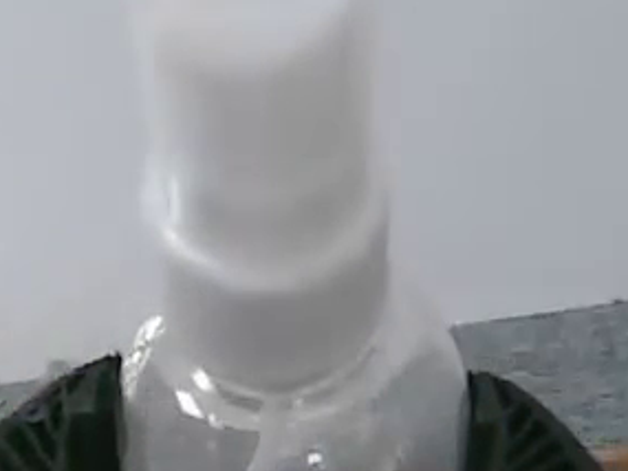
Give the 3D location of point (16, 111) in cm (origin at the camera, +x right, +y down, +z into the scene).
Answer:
(-17.3, -7.2, 57.0)

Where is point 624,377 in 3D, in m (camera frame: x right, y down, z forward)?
(0.135, 0.062, 0.441)

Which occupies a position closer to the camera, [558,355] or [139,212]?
[558,355]

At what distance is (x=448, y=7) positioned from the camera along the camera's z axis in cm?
46.1

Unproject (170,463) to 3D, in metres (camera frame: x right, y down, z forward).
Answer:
(-0.016, 0.026, 0.113)

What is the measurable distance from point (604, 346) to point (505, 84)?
13.0 cm

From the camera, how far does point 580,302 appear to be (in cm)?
50.6

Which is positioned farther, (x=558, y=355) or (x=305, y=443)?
(x=558, y=355)

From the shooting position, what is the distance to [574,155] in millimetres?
473

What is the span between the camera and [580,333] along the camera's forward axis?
485mm

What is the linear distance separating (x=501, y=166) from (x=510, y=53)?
57 millimetres

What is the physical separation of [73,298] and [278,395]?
537 millimetres

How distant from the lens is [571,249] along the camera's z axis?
49.5 cm

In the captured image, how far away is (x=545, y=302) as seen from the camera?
51.2cm

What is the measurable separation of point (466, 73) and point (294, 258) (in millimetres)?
397

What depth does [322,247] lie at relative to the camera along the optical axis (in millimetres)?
91

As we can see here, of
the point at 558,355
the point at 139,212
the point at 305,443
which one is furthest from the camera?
the point at 139,212

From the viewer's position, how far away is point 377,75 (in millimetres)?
487

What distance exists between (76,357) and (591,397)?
340mm

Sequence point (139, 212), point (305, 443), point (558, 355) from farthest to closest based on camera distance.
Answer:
point (139, 212) > point (558, 355) > point (305, 443)

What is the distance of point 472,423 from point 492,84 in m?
0.37

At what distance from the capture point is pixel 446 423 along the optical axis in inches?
4.43
